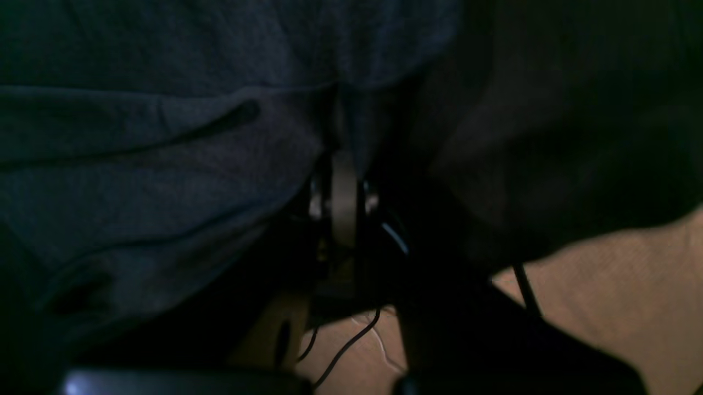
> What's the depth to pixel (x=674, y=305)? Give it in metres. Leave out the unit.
0.705
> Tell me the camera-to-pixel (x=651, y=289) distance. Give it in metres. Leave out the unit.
0.712
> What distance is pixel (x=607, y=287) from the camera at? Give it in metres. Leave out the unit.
0.745
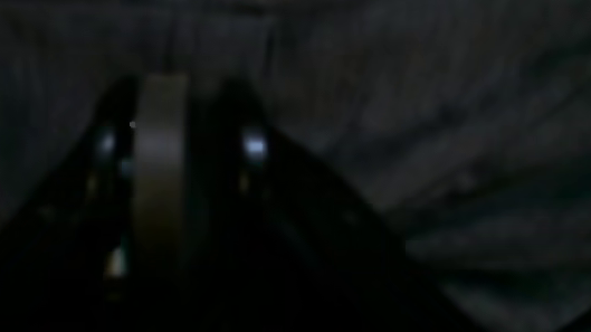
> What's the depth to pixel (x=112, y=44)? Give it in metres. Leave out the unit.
0.138
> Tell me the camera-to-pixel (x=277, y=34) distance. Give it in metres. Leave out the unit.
0.140
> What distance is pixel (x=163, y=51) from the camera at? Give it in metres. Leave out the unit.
0.139
